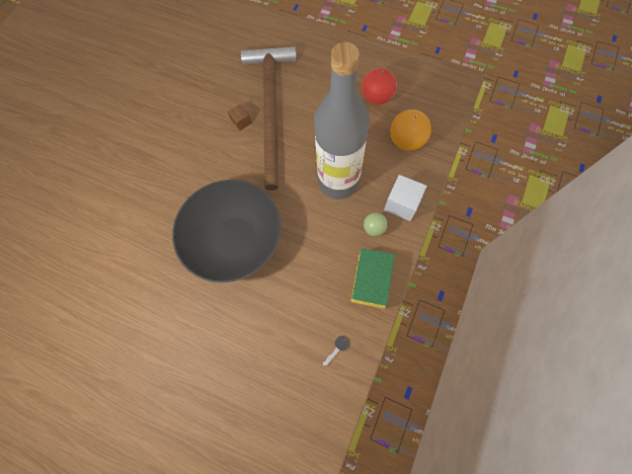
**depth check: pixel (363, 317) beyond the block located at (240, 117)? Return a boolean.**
False

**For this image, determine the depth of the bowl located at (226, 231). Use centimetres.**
Around 66.8 cm.

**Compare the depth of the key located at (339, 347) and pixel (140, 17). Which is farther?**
Farther: pixel (140, 17)

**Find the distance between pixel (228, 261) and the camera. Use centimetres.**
I'd say 65.0 cm.

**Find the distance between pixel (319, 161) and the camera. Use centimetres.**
Estimated at 59.4 cm.

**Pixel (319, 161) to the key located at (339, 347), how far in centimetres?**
Close to 29.4 cm.

